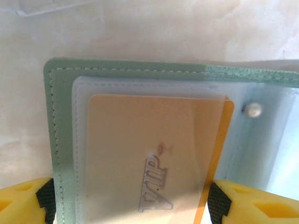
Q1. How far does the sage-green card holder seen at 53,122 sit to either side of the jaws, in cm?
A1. 3.2 centimetres to the left.

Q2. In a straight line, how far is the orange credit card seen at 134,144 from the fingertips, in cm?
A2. Roughly 2.9 centimetres.

